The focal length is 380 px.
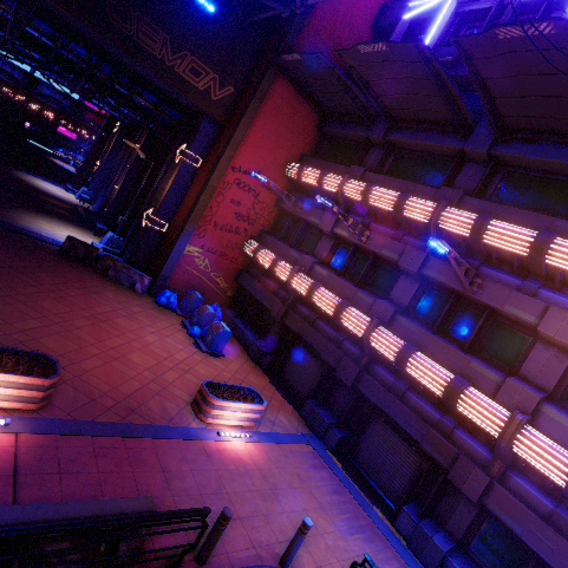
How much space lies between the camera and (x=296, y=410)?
1519cm

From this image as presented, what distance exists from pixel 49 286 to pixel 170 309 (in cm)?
530

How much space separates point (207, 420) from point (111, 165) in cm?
2928

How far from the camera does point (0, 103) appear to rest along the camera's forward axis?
5293 centimetres

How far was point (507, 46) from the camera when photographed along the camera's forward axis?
882cm

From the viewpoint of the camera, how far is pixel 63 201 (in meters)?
28.6

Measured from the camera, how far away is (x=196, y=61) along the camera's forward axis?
57.8 ft

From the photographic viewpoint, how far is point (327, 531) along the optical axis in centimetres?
957

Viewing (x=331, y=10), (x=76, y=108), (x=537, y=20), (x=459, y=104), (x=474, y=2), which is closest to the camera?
(x=537, y=20)

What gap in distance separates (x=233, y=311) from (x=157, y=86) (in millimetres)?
12353

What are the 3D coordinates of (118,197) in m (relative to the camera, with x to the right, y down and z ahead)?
(-11.40, -6.05, 26.66)

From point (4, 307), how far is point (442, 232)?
13991 mm

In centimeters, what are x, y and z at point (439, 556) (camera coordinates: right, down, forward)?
(408, 707, 992)

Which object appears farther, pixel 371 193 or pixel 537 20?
pixel 371 193

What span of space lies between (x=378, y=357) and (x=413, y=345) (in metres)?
1.62

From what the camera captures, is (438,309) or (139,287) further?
(139,287)

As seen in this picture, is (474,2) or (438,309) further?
(474,2)

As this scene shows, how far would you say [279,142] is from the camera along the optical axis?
63.3ft

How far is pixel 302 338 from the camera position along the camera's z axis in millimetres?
16603

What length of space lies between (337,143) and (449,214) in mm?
9442

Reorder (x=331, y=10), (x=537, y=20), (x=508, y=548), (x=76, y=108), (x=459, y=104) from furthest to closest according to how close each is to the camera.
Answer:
(x=76, y=108) → (x=331, y=10) → (x=459, y=104) → (x=508, y=548) → (x=537, y=20)

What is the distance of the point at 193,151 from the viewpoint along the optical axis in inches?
763

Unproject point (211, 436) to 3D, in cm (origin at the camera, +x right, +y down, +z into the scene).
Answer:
(-197, 421, 1081)
